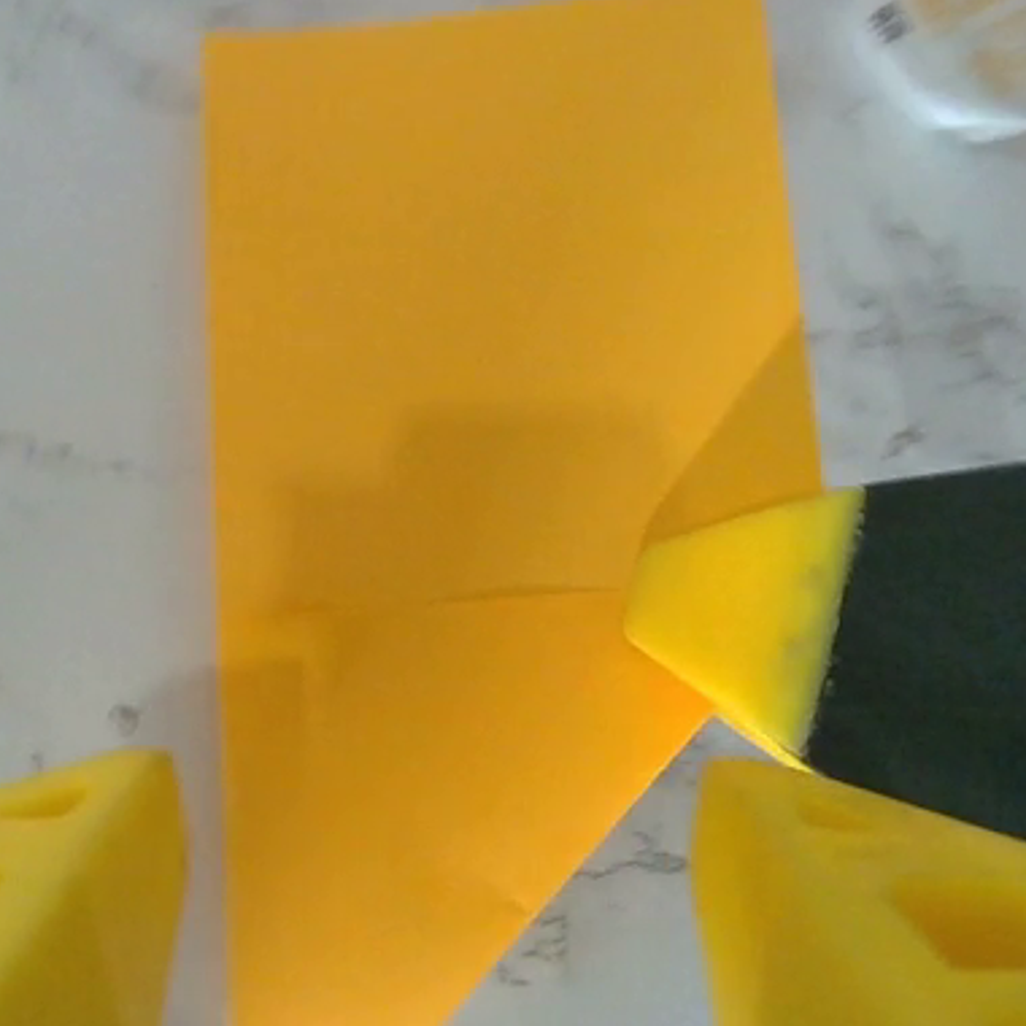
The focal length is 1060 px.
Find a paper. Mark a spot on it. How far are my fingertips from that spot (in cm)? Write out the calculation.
Where the fingertips would meet: pixel (439, 811), depth ≈ 9.5 cm
Paper: pixel (500, 230), depth ≈ 18.2 cm
Ahead = object depth - fingertip depth = 18.2 - 9.5 = 8.7 cm
Right of the fingertips ≈ 1.1 cm
Down from the fingertips ≈ -7.3 cm
Distance = sqrt(ahead^2 + right^2 + down^2) = sqrt(8.7^2 + 1.1^2 + (-7.3)^2) = 11.4 cm
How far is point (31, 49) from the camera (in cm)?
18.0
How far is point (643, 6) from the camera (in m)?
0.187
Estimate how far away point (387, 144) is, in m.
0.187
